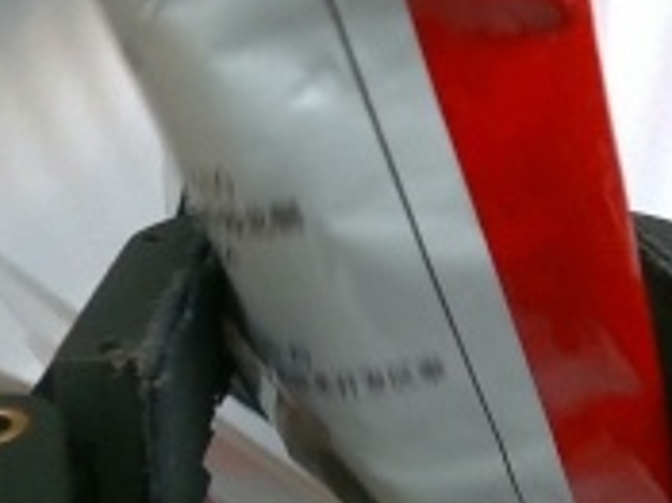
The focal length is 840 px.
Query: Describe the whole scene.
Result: A shiny silvery-white package with a wide red band and a thin dark line fills most of the view. It sits between the dark jaws of a gripper, and some blurry dark print is visible on it. The background is pale and out of focus.
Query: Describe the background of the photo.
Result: The background is pale, whitish and too blurry to identify clearly.
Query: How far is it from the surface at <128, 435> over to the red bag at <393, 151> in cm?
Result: approximately 3.2 centimeters
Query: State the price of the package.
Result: Can't tell from the photo.
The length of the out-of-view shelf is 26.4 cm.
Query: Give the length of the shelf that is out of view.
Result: 26.4 cm
